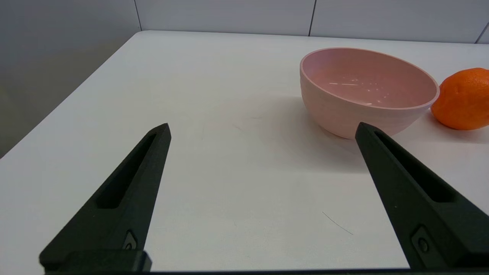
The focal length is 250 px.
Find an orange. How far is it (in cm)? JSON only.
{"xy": [463, 98], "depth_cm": 28.9}
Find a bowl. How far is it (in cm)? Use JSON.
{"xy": [366, 91], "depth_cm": 33.5}
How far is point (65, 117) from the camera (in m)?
0.318
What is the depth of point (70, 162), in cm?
26.0
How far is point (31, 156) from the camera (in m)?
0.265
